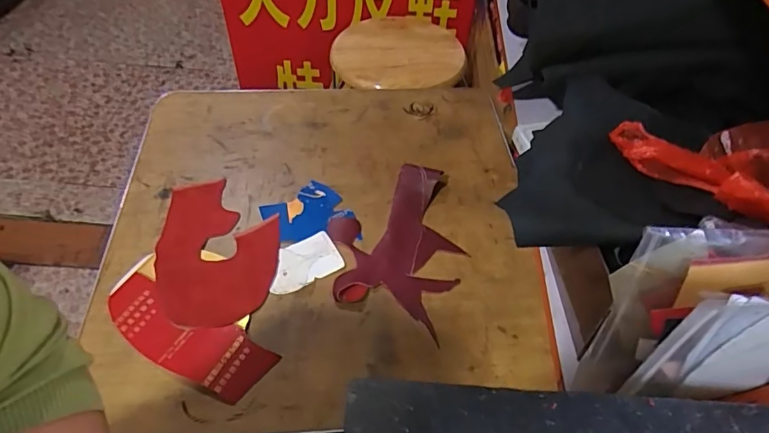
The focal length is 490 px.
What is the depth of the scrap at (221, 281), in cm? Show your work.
Edges: (220, 179), (220, 327)
True span ≈ 20.1 cm
Span in pixels = 327 − 179 = 148 px
Depth = focal length × true span / span in pixels = 490 × 20.1 / 148 = 66.5 cm
